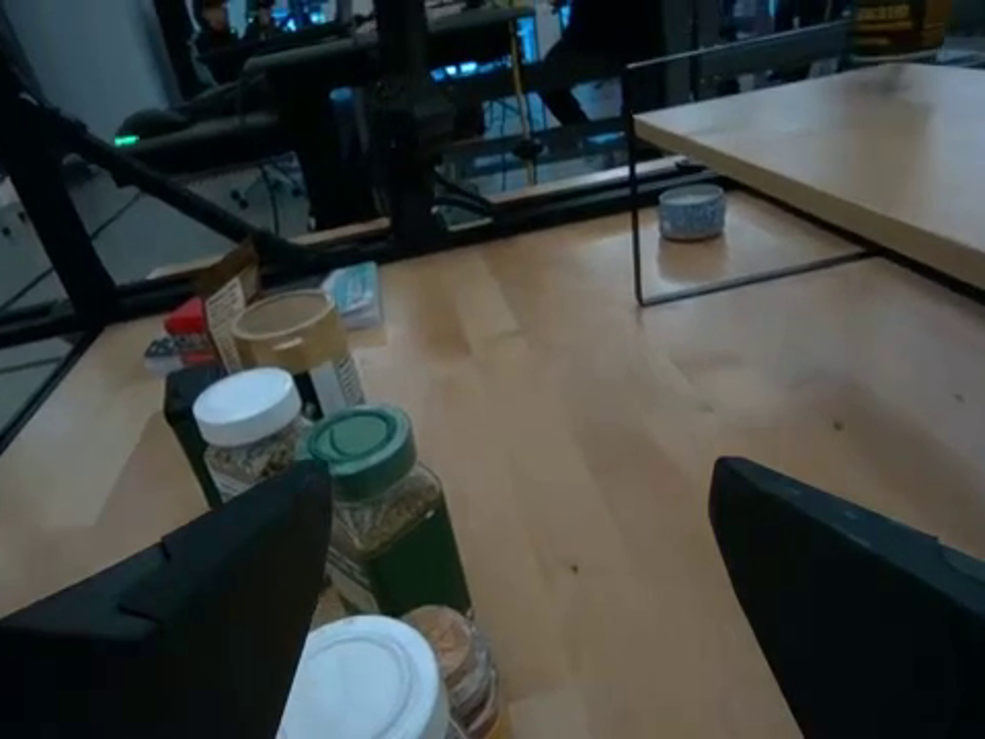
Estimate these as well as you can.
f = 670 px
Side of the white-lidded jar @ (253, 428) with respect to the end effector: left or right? left
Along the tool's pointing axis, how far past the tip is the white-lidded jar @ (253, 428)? ~16.0 centimeters
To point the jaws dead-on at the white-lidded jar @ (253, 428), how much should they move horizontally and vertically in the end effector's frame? left 9.6 centimeters, down 6.5 centimeters
